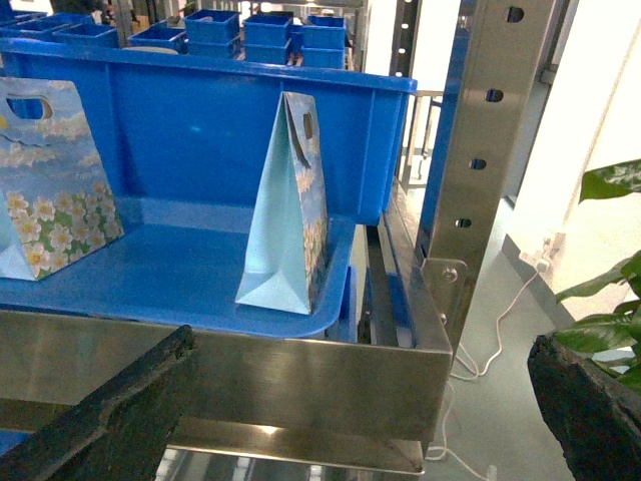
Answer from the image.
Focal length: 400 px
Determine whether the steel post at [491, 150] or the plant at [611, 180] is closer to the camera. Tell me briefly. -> The steel post, it seems.
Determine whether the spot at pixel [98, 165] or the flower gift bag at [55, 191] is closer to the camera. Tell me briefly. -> The flower gift bag at [55, 191], it seems.
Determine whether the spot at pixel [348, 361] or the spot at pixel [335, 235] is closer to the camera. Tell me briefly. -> The spot at pixel [348, 361], it seems.
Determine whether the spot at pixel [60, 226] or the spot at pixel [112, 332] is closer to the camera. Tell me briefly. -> The spot at pixel [112, 332], it seems.
